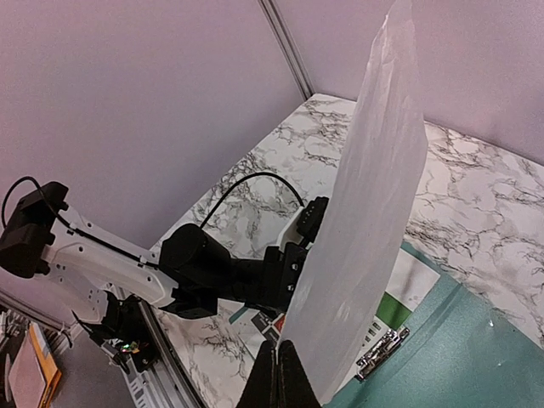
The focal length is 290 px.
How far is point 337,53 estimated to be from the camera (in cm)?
63.3

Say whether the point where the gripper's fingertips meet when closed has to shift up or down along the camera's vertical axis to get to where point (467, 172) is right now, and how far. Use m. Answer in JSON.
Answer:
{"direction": "up", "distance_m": 0.109}

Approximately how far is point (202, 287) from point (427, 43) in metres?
0.556

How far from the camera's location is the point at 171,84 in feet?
1.971

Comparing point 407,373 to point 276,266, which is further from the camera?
point 407,373

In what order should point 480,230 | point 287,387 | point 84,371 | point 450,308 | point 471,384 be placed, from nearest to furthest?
point 287,387, point 471,384, point 450,308, point 480,230, point 84,371

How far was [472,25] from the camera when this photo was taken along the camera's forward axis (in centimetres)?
33.4

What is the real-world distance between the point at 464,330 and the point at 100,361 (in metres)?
0.750

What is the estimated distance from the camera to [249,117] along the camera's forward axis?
0.771 metres

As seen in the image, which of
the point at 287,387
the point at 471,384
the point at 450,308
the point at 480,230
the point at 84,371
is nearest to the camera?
the point at 287,387

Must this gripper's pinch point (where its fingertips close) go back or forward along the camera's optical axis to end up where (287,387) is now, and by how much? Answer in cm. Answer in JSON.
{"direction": "back", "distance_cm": 2.9}

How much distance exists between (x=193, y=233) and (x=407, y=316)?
311 mm

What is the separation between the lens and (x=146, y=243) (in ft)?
2.374

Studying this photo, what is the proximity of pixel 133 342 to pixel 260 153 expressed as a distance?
54.0cm

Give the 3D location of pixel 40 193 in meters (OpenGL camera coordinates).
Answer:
(-0.271, 0.011, -0.262)

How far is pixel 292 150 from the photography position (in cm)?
69.3

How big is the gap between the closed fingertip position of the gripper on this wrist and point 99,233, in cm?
29.0

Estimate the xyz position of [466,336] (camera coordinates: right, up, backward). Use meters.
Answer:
(0.263, -0.182, -0.306)

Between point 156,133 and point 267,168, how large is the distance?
0.277 metres

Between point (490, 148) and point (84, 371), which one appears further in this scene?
point (84, 371)

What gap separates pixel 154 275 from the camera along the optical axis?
1.076 ft

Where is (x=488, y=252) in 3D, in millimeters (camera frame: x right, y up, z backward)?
(331, -76, -358)

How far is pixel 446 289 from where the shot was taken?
357mm

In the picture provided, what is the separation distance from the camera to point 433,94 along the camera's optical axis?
1.674 ft

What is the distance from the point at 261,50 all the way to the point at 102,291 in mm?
684

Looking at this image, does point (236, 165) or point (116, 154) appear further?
point (236, 165)

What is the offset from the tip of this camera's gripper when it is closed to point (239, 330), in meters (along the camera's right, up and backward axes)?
(-0.059, -0.164, -0.365)
